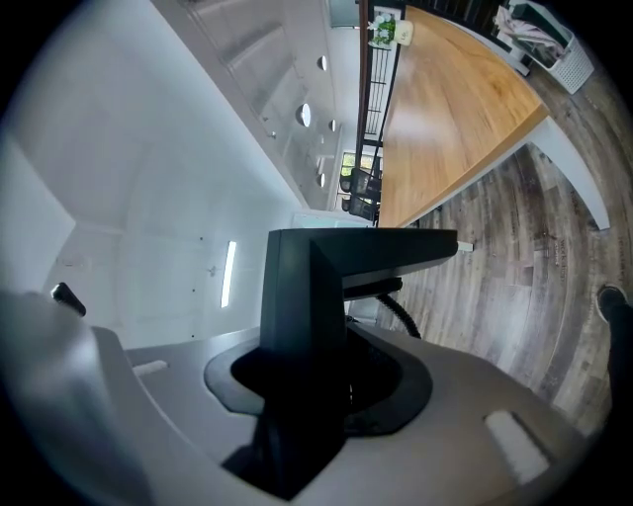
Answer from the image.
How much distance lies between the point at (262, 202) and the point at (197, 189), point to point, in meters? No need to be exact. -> I'd say 1.62 meters.
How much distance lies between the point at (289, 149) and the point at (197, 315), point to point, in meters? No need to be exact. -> I'd say 5.37 meters.
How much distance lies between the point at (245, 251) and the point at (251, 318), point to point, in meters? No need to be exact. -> I'd say 1.85 meters.
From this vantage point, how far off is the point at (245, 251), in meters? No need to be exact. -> That's 3.38 meters.
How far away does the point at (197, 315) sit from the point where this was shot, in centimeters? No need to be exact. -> Roughly 254 centimeters.
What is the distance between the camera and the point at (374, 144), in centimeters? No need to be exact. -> Roughly 136 centimeters.
